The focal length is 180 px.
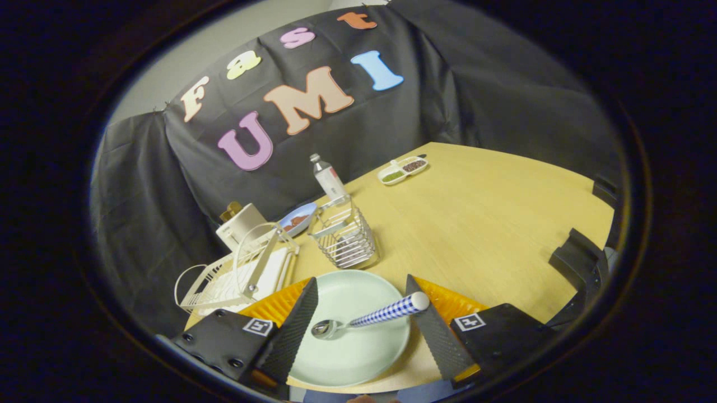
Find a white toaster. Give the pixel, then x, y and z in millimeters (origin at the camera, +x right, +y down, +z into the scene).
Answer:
(241, 226), at (-401, 68, 500)

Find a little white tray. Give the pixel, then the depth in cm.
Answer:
(402, 170), 55.3 cm

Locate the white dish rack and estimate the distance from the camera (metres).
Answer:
(241,274), 0.451 metres

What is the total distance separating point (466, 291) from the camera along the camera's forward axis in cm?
16.0

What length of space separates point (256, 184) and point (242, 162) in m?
0.170

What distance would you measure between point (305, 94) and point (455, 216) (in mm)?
890

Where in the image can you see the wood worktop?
(476, 224)

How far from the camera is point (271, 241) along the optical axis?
350 mm

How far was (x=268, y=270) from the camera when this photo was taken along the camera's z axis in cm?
41.0

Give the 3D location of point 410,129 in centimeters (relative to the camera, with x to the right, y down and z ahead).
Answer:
(22.1, -43.1, 77.5)

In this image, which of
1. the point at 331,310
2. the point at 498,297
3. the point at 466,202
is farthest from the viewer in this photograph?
the point at 466,202

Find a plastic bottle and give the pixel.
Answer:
[329,177]

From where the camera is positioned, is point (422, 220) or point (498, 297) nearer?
point (498, 297)

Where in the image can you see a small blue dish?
[297, 219]

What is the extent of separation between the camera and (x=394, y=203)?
423 mm

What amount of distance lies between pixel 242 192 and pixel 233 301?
2.890ft

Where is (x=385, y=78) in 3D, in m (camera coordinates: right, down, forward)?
(0.105, -0.729, 0.672)

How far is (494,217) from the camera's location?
0.228 m

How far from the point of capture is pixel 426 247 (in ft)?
0.836

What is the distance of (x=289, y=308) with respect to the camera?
0.091 meters

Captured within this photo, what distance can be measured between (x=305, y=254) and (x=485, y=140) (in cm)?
97.7

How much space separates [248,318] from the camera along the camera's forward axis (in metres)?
0.064

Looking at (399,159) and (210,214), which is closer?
(399,159)
